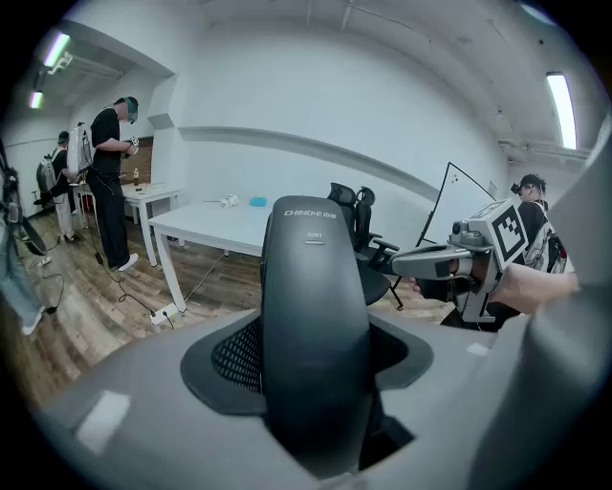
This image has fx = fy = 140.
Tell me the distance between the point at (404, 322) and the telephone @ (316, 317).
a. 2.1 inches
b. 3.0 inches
a
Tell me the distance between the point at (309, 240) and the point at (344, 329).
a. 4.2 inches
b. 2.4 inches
b
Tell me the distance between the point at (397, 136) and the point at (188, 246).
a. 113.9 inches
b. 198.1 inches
a
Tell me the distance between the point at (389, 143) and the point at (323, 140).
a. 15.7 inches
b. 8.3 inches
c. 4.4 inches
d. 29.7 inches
d
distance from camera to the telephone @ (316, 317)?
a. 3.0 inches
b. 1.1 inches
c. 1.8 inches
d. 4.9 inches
a
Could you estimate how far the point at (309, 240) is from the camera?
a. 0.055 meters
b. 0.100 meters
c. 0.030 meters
b
